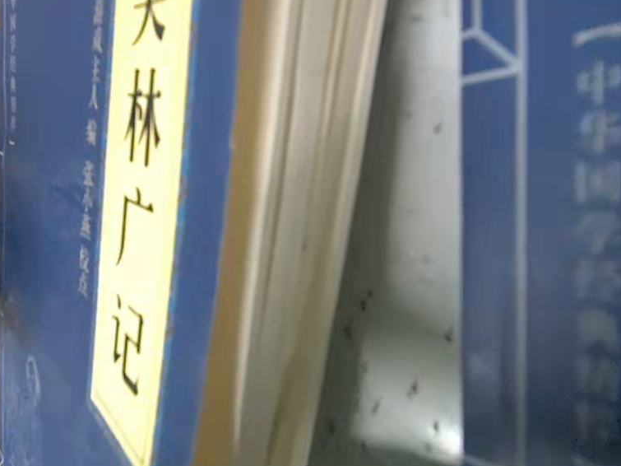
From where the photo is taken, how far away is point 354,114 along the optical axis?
7.7 cm

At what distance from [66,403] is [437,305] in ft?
0.296

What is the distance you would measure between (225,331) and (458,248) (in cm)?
3.8

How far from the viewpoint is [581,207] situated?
71 mm

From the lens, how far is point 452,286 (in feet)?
0.302

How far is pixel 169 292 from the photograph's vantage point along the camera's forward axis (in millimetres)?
87

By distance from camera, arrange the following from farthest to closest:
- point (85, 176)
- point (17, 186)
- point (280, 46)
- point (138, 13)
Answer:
point (17, 186), point (85, 176), point (138, 13), point (280, 46)

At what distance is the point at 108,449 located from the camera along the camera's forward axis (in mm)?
105

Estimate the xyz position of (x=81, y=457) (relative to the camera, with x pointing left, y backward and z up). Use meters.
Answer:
(0.052, -0.119, -0.048)

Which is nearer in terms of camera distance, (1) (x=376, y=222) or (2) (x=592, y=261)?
(2) (x=592, y=261)

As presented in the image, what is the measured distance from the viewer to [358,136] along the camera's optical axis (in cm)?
7.8

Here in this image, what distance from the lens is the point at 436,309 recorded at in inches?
3.70

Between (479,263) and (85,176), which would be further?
(85,176)

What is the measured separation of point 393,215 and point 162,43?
0.152 ft

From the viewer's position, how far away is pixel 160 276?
0.089 metres

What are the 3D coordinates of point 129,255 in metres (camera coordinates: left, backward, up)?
(0.034, -0.098, -0.004)

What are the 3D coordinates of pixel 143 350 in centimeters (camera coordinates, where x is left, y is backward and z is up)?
(3.0, -9.4, -1.9)

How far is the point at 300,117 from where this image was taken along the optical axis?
0.072 m

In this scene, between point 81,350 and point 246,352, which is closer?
point 246,352

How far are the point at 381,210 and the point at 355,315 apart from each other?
0.73 inches

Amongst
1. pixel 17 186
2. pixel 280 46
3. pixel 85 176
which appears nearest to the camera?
pixel 280 46

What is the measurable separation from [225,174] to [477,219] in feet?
0.112
